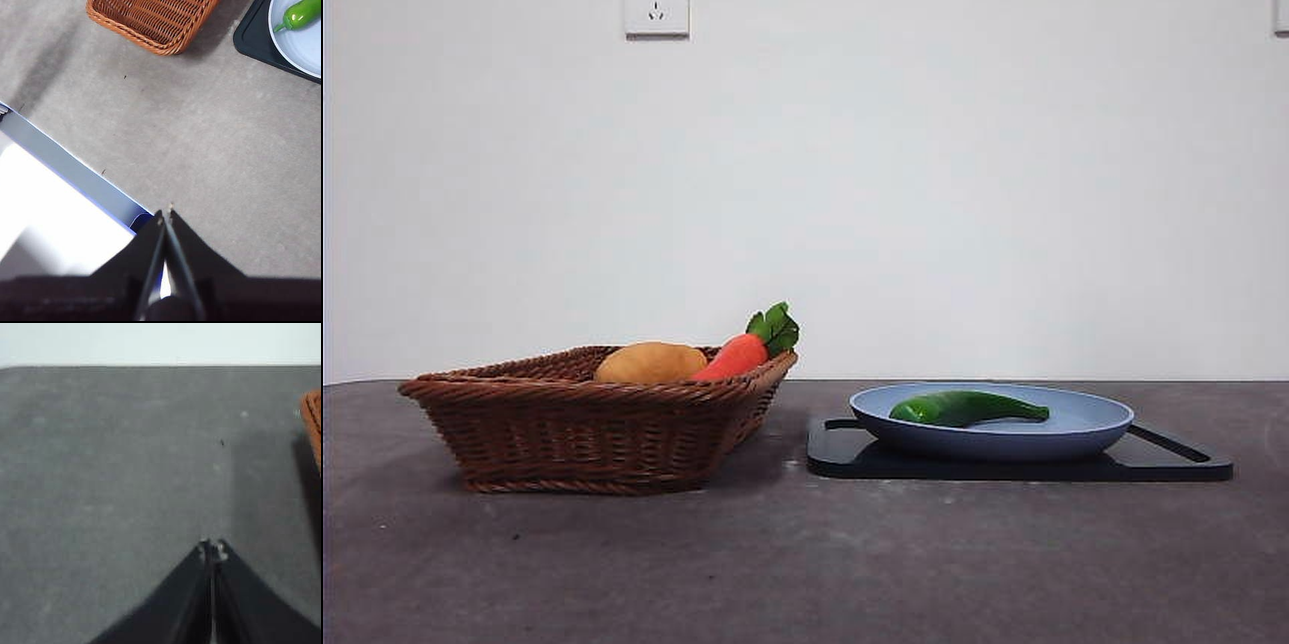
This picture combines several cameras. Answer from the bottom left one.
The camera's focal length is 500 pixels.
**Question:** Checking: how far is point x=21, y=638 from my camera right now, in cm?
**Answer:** around 29.9cm

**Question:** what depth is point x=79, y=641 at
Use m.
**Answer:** around 0.295m

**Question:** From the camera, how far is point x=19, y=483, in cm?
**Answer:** around 45.5cm

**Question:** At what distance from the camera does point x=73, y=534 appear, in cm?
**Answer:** around 38.4cm

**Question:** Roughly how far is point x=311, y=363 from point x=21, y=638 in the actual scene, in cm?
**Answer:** around 60.9cm

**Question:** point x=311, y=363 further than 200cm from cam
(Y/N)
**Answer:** N

